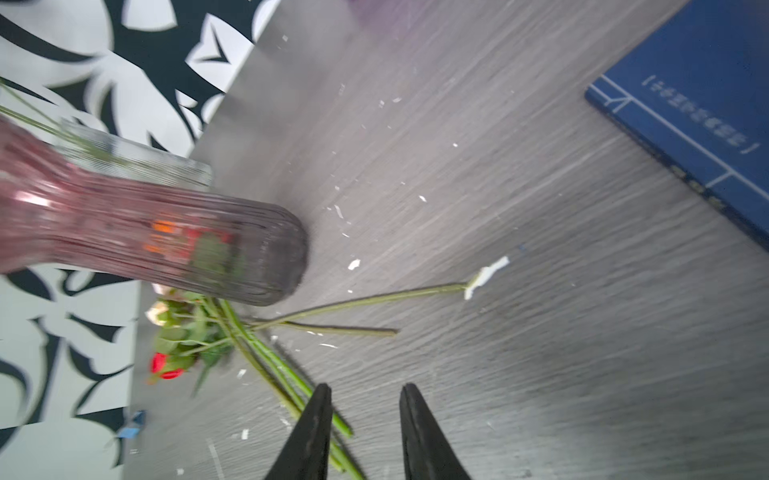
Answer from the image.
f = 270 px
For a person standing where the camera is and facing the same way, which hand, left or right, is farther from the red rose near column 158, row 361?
right

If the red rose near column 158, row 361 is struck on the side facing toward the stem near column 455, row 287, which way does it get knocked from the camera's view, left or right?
left

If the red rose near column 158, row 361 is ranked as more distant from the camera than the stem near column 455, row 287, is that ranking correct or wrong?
correct

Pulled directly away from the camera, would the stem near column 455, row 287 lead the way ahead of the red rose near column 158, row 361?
no

